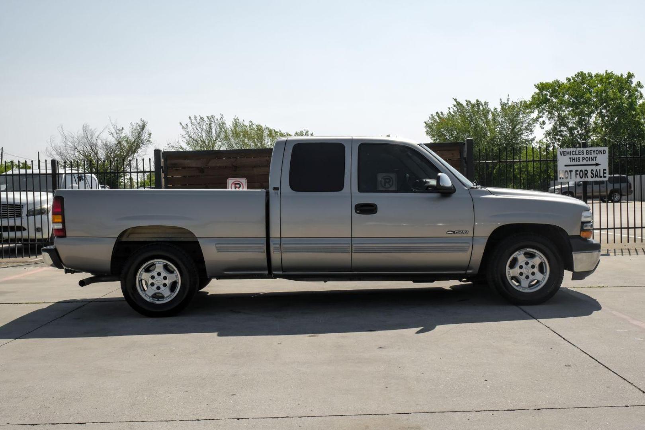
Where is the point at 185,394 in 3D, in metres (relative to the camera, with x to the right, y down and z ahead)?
(-0.96, 1.25, 4.35)

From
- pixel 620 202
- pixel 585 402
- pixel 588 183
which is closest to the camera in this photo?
pixel 585 402

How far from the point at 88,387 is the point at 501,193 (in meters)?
4.86

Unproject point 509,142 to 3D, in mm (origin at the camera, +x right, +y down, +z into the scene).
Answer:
(17196, -6634, 57344)

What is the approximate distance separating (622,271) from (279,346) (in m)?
6.56

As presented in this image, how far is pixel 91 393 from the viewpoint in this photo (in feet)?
14.5

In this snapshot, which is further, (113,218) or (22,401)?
(113,218)

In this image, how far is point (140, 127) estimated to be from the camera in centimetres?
5109

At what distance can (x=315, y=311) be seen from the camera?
718 cm

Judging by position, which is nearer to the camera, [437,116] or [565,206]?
[565,206]

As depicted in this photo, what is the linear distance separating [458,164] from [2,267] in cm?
955

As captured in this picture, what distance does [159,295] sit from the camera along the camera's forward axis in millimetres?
7031

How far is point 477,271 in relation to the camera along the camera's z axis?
7.18 metres

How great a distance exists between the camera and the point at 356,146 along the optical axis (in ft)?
23.5

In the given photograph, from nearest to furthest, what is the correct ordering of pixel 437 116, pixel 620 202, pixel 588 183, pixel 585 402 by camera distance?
pixel 585 402
pixel 620 202
pixel 588 183
pixel 437 116

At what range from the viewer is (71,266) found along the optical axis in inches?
277

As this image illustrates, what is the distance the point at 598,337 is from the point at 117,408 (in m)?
4.17

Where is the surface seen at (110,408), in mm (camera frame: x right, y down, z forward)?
(-1393, 1273, 4113)

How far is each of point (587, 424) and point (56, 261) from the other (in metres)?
5.66

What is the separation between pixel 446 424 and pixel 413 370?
42.7 inches

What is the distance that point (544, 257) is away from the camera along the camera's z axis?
7.13 meters

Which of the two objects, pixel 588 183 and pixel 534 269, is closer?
pixel 534 269

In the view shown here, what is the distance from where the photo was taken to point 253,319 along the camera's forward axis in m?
6.82
